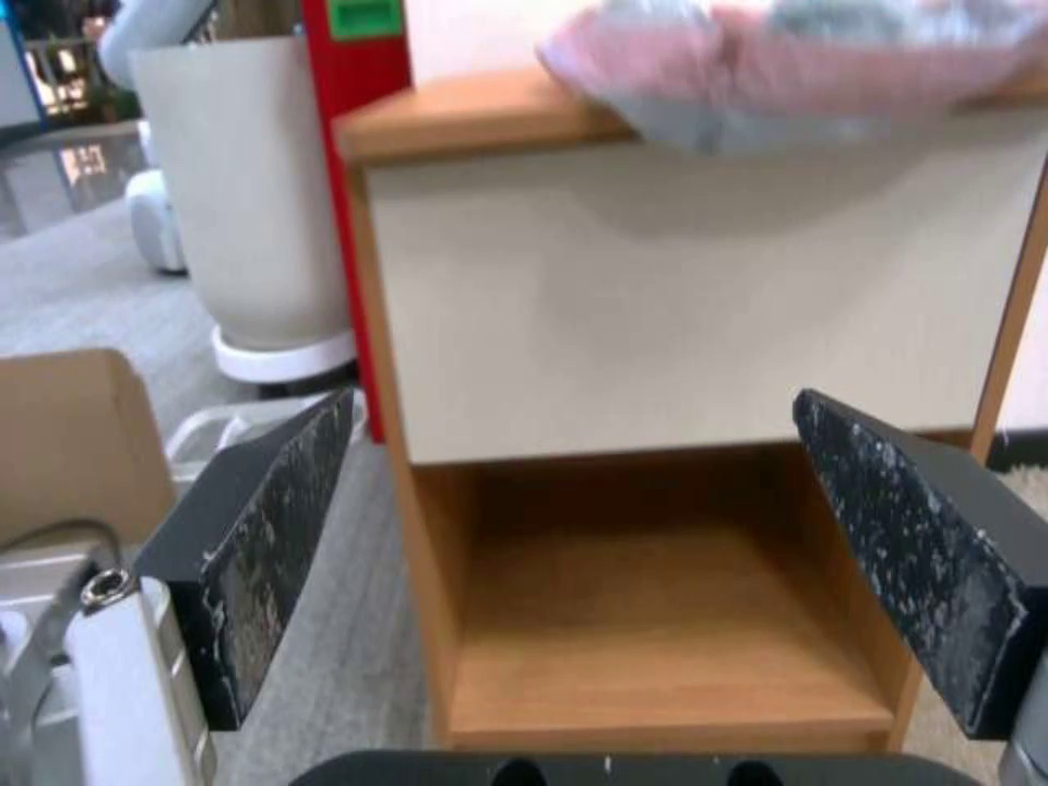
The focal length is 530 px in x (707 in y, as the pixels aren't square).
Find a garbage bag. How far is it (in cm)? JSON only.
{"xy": [787, 59], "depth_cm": 22.1}
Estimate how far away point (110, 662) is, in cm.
6.4
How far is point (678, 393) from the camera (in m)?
0.325
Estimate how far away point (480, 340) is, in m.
0.313
